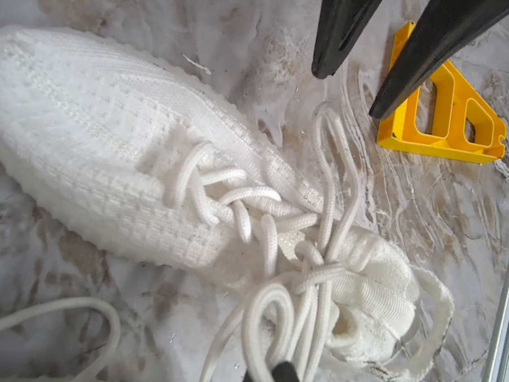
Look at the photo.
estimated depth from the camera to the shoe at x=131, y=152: 12.6 cm.
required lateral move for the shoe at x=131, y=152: Left.
